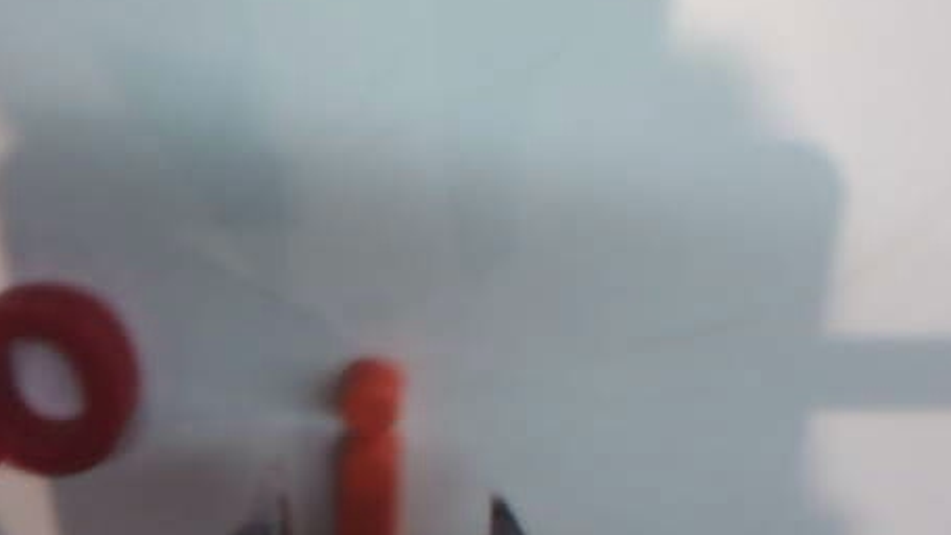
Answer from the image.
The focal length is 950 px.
From the camera's view, which way should the gripper move to get away from the red looped letter: left or right? right
If a visual-servo error is the thin orange bar's pixel position minus the red looped letter's, does the x part of that error point right or left? right
If the image is covered over from the bottom upward, is the red looped letter hidden before the thin orange bar? no
In a top-to-bottom list of what's in the photo, would the thin orange bar be placed after the red looped letter? yes
